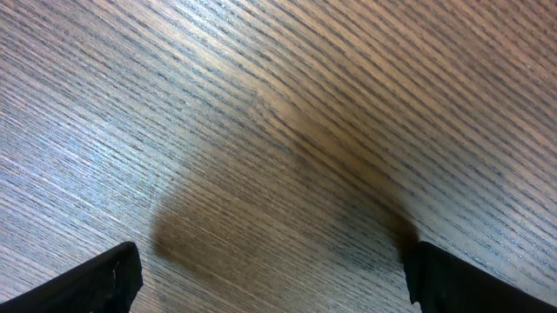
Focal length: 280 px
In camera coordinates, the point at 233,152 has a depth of 9.4 centimetres.
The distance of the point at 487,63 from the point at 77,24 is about 12.5 centimetres.
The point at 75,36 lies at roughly 8.8 centimetres from the camera.
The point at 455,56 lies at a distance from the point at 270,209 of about 7.5 centimetres.
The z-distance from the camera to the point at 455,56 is 8.3 centimetres.
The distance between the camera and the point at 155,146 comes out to 9.4 centimetres.
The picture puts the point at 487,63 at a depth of 8.3 centimetres.
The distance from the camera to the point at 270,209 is 9.8 centimetres.
